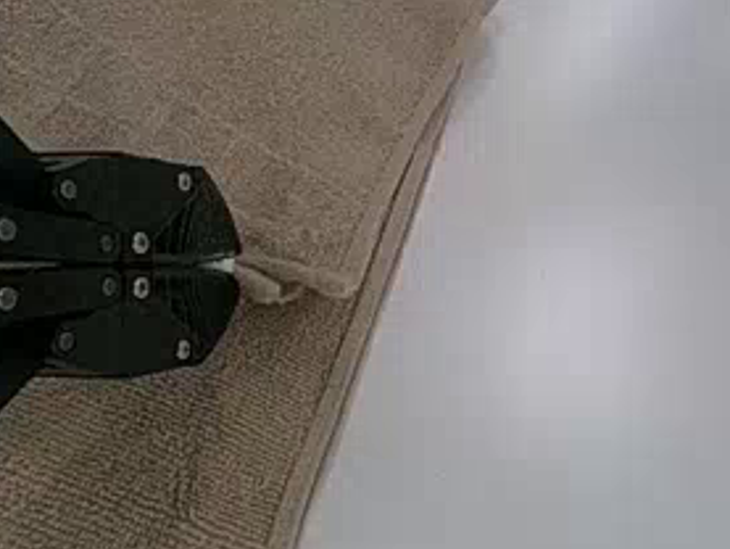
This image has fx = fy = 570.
Prompt: What's the distance to the towel at column 193, row 54 from the camera position?
Response: Approximately 25.1 centimetres.

Prompt: From where this photo was taken, how far away is the point at column 133, row 539?
Response: I'd estimate 17.7 centimetres.

Prompt: Need depth of the point at column 296, row 133 from the camera.
Response: That's 24.8 centimetres.

Prompt: What's the distance to the point at column 504, row 193 from the camera position?
Response: I'd estimate 30.0 centimetres.

Prompt: What's the camera depth reading for the point at column 1, row 27?
Response: Maybe 22.9 centimetres.

